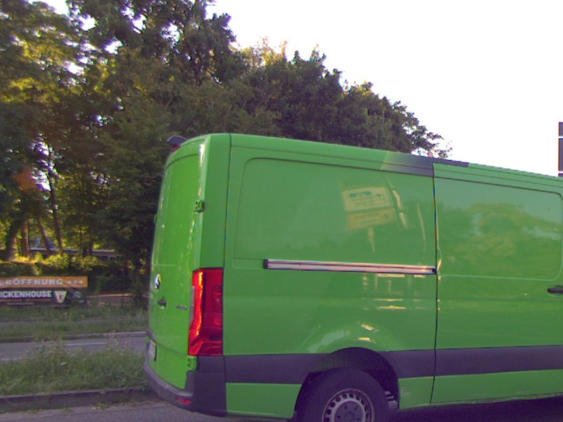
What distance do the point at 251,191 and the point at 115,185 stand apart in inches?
928

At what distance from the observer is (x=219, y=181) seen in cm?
473

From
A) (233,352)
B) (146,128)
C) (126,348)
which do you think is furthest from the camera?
(146,128)

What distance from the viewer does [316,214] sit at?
491cm

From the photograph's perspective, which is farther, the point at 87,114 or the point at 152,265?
the point at 87,114

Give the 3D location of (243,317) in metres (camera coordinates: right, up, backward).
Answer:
(-0.25, -0.70, -4.64)

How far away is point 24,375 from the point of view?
7.60m

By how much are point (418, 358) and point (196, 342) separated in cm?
167

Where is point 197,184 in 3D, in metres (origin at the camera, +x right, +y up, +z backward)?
(-0.54, 0.16, -4.68)

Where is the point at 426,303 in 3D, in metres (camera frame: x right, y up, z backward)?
(1.14, -0.70, -5.11)

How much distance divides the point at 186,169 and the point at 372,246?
4.72 feet

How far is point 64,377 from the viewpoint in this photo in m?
7.38

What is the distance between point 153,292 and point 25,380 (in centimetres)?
297

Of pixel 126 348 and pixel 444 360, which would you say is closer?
pixel 444 360

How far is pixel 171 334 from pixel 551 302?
3226mm

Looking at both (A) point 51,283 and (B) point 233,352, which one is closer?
(B) point 233,352

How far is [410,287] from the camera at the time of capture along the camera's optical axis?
5087 millimetres

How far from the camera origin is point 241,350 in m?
4.64

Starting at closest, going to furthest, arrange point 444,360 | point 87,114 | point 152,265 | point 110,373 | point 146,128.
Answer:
point 444,360, point 152,265, point 110,373, point 146,128, point 87,114

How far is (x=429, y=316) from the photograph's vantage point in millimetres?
5122

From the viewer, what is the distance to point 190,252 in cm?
465

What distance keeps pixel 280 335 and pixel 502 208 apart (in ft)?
7.32

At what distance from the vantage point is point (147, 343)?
5.71 metres
